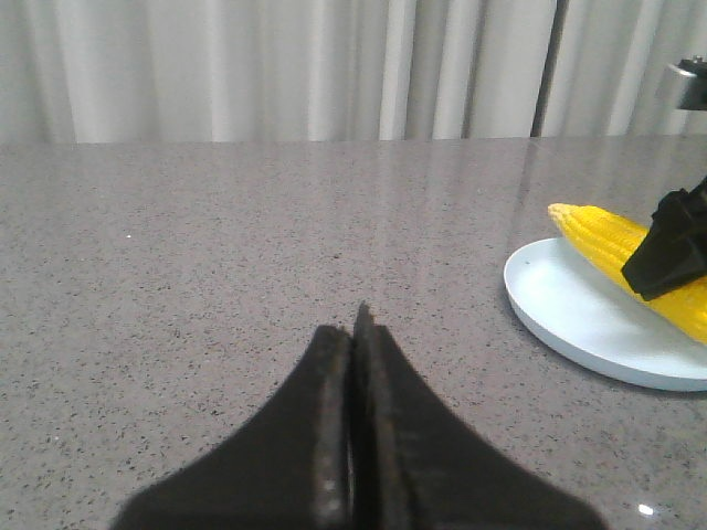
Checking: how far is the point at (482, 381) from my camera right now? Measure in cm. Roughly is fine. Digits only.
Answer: 34
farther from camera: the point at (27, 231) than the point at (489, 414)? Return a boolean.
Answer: true
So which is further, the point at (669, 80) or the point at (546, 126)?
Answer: point at (546, 126)
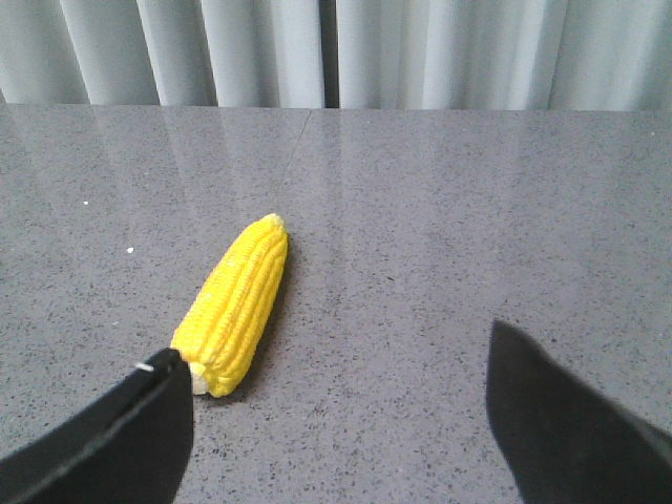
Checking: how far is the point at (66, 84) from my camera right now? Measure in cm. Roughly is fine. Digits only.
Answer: 78
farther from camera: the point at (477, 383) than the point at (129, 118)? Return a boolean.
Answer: false
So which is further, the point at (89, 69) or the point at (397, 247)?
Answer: point at (89, 69)
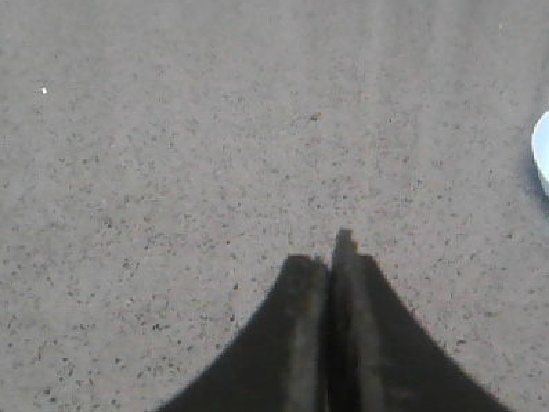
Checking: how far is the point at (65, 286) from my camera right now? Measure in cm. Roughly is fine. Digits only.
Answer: 34
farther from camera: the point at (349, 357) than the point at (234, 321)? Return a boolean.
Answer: false
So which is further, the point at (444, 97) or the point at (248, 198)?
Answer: point at (444, 97)
